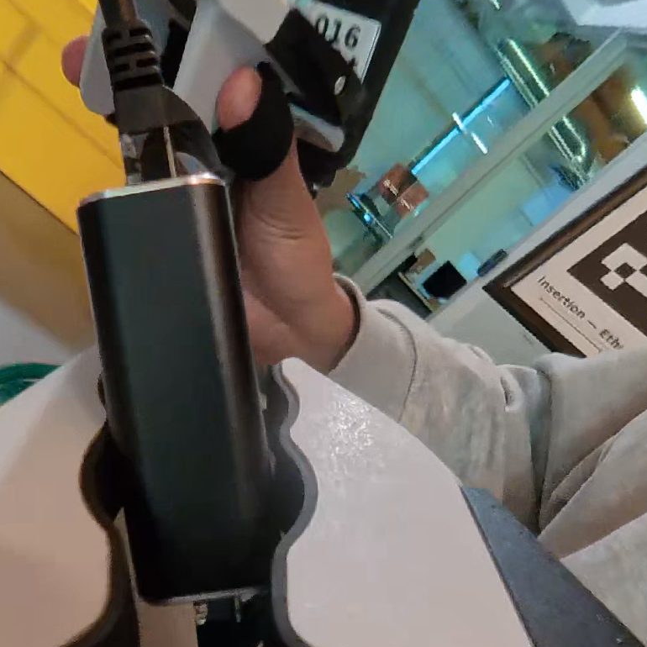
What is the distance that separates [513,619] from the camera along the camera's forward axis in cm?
7.4

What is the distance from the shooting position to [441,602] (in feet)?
0.247

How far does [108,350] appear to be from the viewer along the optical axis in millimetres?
93

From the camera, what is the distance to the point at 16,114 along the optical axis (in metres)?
0.372

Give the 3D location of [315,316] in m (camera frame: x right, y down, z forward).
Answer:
(-0.007, -0.001, 0.316)

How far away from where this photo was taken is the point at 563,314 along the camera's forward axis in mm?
923

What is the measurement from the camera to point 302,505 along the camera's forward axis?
0.092m

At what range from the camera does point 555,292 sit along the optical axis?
938 millimetres

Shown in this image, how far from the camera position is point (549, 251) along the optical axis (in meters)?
0.967

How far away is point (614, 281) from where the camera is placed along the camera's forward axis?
933 millimetres
